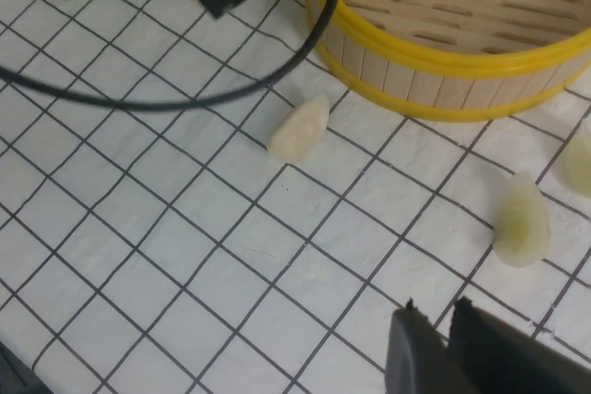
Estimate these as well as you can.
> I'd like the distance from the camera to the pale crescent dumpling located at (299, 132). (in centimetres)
Roughly 39.0cm from the viewpoint.
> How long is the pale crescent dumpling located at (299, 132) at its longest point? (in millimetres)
It measures roughly 58mm.
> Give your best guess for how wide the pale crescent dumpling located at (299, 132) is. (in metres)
0.029m, roughly.
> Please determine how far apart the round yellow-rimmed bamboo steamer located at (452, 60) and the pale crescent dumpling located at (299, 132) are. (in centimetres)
~11.0cm
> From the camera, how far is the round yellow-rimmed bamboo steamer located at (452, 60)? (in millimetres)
The depth is 331mm.
